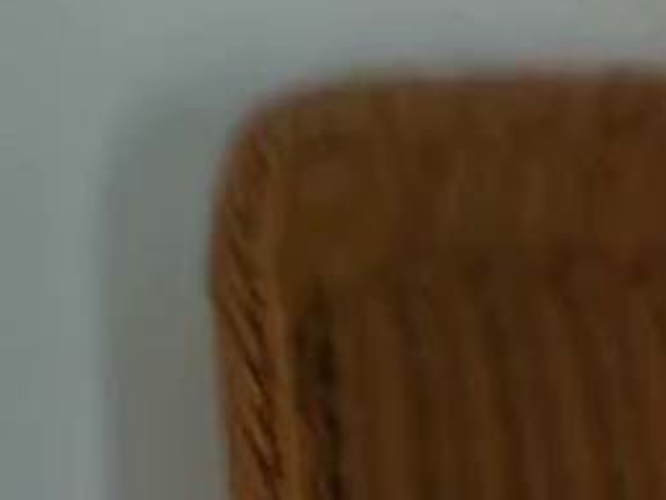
The point at (568, 9) sits 47.8 centimetres from the camera.
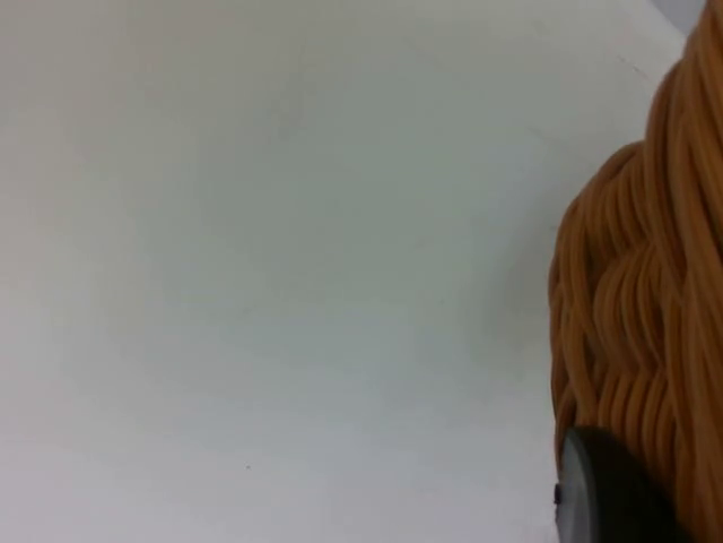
The point at (109, 156) sits 32.9 centimetres from the camera.
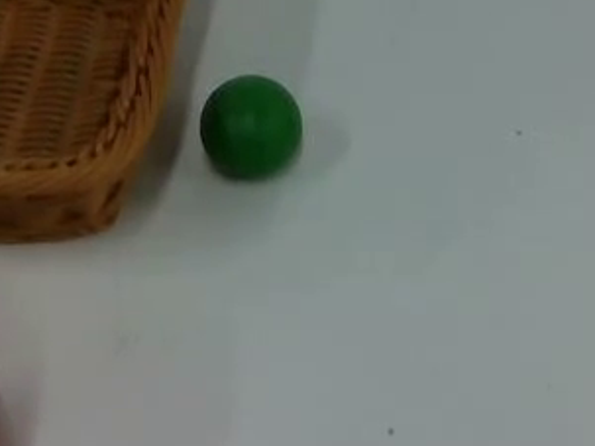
The point at (36, 281) sits 49.7 centimetres from the camera.
